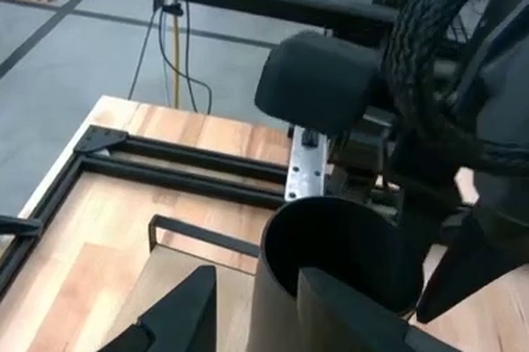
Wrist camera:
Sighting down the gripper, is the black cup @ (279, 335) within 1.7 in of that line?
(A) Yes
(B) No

B

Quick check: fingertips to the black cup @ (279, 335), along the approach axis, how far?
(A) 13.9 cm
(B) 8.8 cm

B

